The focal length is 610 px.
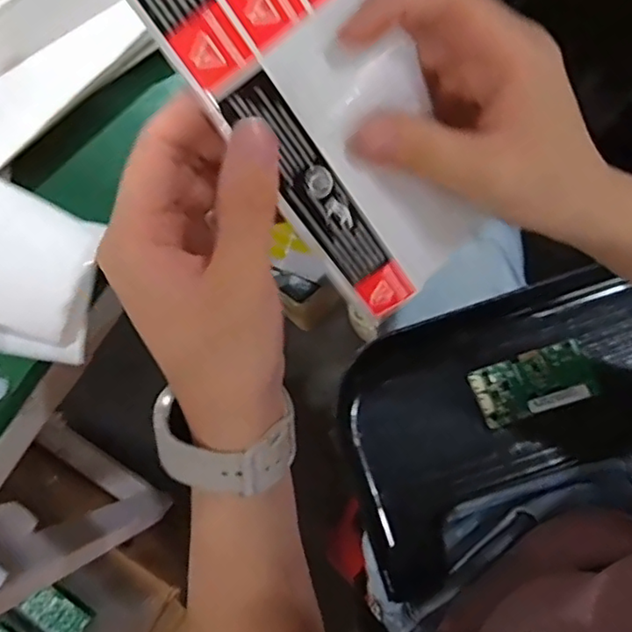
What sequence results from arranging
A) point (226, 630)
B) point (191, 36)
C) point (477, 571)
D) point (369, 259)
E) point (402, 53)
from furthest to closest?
point (477, 571) > point (226, 630) > point (369, 259) > point (402, 53) > point (191, 36)

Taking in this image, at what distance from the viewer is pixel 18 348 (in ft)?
1.03

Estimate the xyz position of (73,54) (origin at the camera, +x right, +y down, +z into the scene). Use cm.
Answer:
(-13.4, -14.4, 33.5)

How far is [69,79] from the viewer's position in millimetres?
333

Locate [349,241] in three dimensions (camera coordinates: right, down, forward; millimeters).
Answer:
(14, -31, 253)

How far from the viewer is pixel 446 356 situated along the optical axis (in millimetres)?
526

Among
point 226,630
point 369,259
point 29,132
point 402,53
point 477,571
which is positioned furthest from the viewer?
point 477,571

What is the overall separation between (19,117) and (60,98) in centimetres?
2.3

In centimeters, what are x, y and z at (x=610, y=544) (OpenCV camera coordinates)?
(17.9, 13.9, 37.0)

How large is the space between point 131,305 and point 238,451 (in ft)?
0.23

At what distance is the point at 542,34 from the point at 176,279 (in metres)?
0.16

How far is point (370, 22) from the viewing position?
210 millimetres

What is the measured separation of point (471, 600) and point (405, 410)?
15.8cm

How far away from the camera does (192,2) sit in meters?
0.20

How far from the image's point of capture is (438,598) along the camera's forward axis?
43.9cm

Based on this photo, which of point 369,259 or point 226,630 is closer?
point 369,259

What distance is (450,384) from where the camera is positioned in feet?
1.73

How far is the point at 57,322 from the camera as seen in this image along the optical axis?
1.019 ft

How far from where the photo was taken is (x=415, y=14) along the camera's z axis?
8.36 inches

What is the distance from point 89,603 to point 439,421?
1.659ft

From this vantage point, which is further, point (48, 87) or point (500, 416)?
point (500, 416)

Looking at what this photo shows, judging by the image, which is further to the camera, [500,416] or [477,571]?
[500,416]

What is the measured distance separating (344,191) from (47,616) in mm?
725
